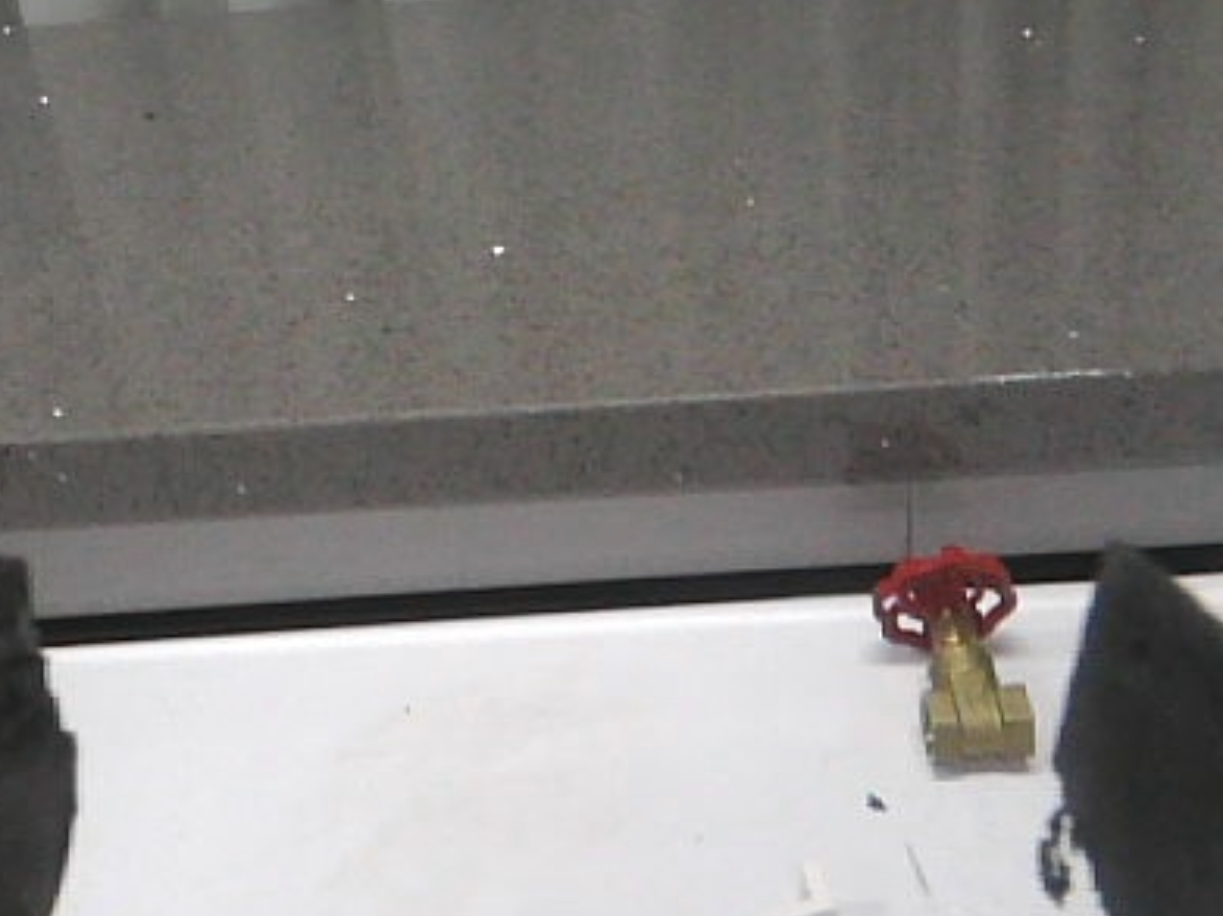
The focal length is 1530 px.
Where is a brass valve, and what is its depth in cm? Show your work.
Pixel: (943, 601)
Opposite edges: (931, 557), (993, 760)
Span in the image = sqrt((993 - 931)^2 + (760 - 557)^2) = 212 px
Actual span: about 7.2 cm
Distance = focal length * actual span / span in the image = 1530 * 7.2 / 212 = 52.0 cm
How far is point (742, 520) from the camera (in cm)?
59.5
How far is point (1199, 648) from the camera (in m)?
0.10
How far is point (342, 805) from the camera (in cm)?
52.5
